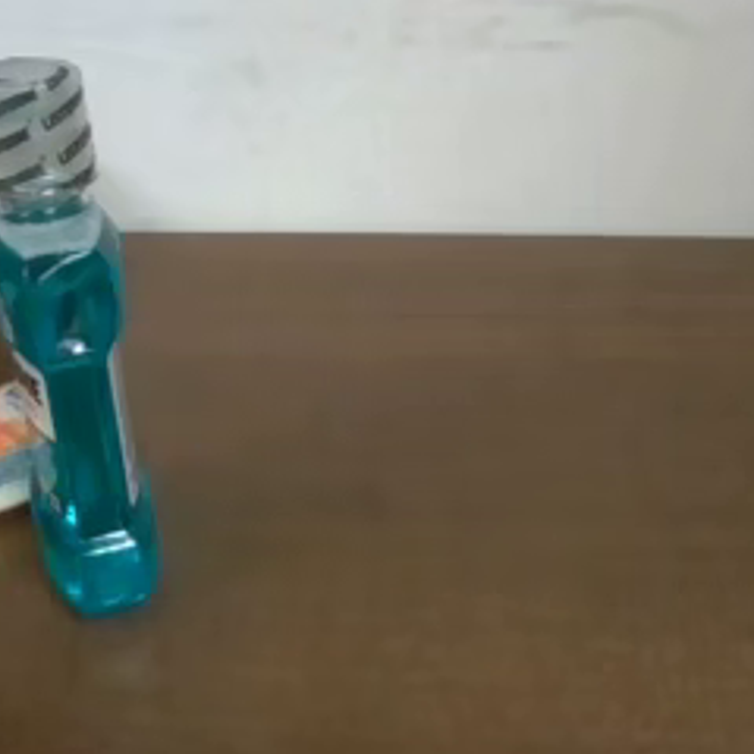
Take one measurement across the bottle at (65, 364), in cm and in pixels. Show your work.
True size ≈ 17.7 cm
Opposite edges: (26, 60), (98, 614)
Size in pixels = √((98 − 26)² + (614 − 60)²) = 559 px
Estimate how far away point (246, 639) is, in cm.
33.3
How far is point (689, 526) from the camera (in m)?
0.384
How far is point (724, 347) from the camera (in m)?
0.505
